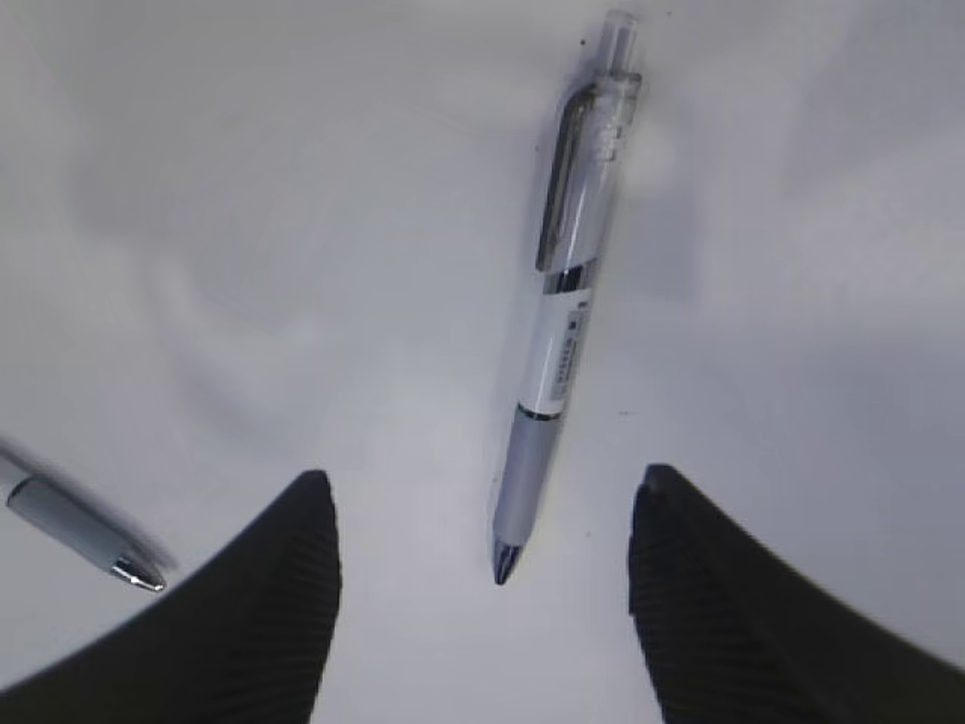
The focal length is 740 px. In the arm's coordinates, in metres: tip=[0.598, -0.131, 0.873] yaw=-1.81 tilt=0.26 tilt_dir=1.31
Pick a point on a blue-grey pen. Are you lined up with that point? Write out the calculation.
Blue-grey pen: at (35, 496)
Where the gripper would land: (543, 329)
Offset right in the picture ≈ -0.160 m
Offset up in the picture ≈ -0.072 m
Picture right, in the arm's axes = (cos(yaw), sin(yaw)) = (cos(-1.81), sin(-1.81)) = (-0.237, -0.972)
Picture up, in the arm's axes = (-sin(yaw), cos(yaw)) = (0.972, -0.237)
Move = offset right × picture right + offset up × picture up = -0.160 × (-0.237, -0.972) + (-0.072) × (0.972, -0.237) = (-0.032, 0.173) m
Target = tip + move = (0.598, -0.131) + (-0.032, 0.173) = (0.566, 0.042) m
Distance to move = √((-0.032)² + 0.173²) = 0.176 m
Lined up (within 0.02 m)? 0.176 ≥ 0.02, so no
